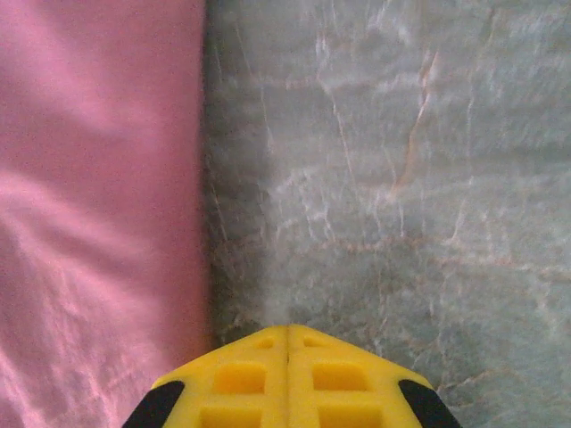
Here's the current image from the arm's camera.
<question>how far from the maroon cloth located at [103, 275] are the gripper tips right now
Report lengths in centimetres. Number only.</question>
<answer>6.7</answer>
